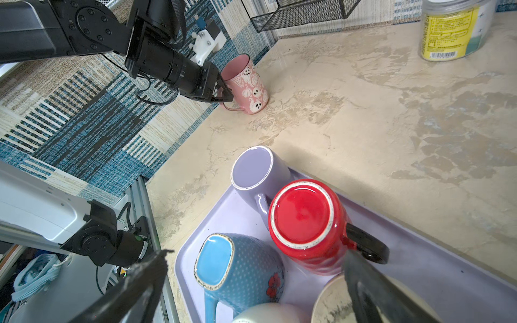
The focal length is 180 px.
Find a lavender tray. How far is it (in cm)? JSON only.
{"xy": [467, 295], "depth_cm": 16.4}
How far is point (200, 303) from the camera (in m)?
0.286
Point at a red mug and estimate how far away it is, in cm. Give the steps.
Position in the image: (313, 231)
Endpoints: (296, 262), (346, 213)
Span in pixels = √((346 - 296)² + (262 - 213)²) = 70 px
True span ≈ 6.7 cm
Depth = focal length · true span / span in pixels = 180 · 6.7 / 70 = 17.2 cm
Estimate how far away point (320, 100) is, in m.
0.404
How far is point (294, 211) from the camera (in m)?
0.199
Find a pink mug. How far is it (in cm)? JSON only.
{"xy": [239, 74], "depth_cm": 42.4}
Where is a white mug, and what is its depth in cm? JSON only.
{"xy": [268, 312], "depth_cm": 16.6}
